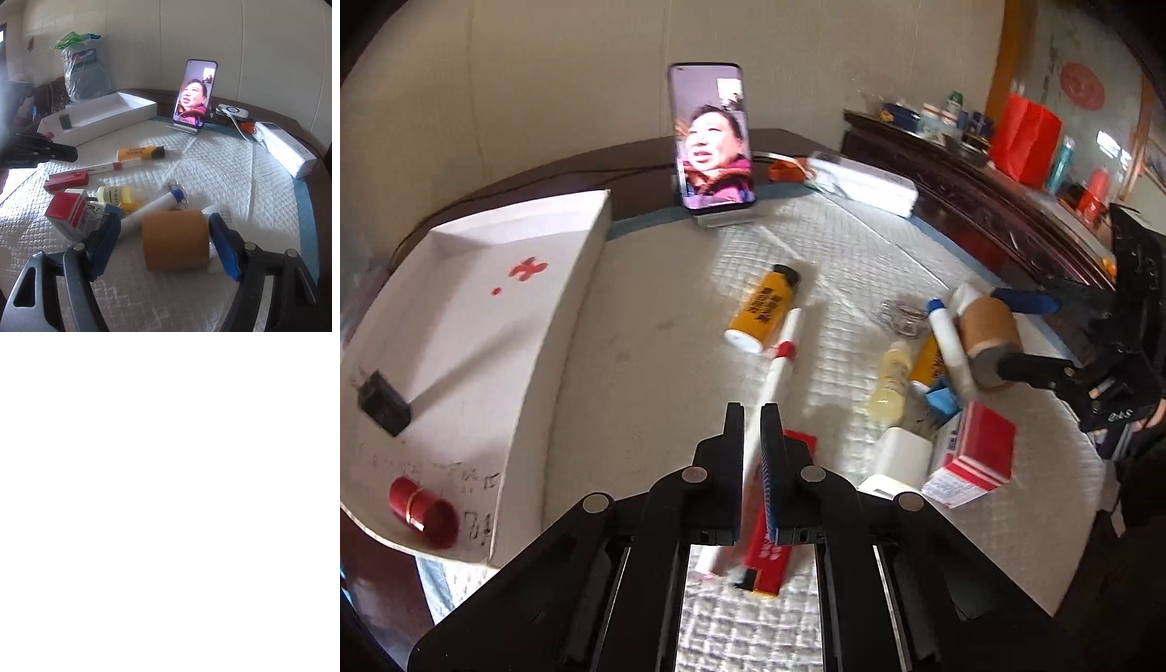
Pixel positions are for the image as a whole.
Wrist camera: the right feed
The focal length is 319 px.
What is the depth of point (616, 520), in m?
0.066
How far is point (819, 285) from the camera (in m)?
0.241
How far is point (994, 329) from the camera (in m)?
0.162
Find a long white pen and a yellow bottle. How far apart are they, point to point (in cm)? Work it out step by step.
Long white pen: at (787, 341), depth ~ 18.8 cm
Yellow bottle: at (761, 311), depth ~ 19.9 cm
Difference across the image ~ 2.4 cm
Depth difference = 19.9 - 18.8 = 1.1 cm
Distance = sqrt(difference across the image**2 + depth difference**2) = sqrt(2.4**2 + 1.1**2) = 2.6 cm
